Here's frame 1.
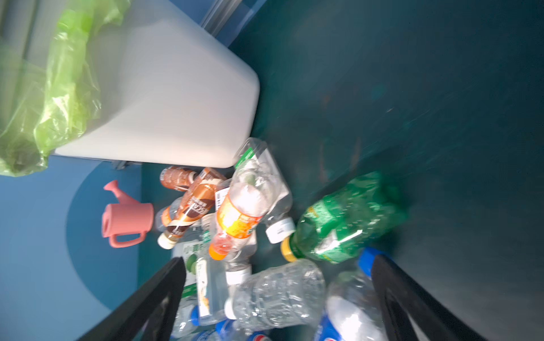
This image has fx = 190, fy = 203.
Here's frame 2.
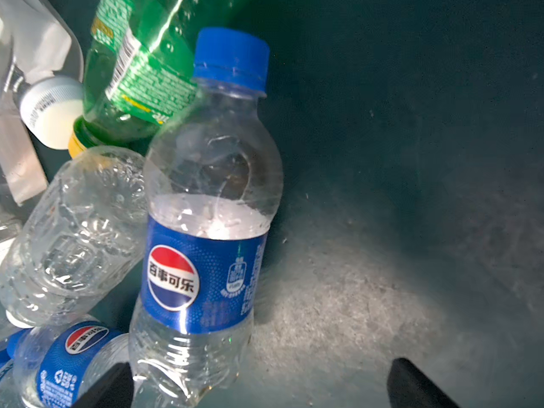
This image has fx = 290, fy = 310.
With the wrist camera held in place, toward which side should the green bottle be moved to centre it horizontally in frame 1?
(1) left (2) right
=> 1
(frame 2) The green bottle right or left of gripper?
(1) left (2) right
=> 1
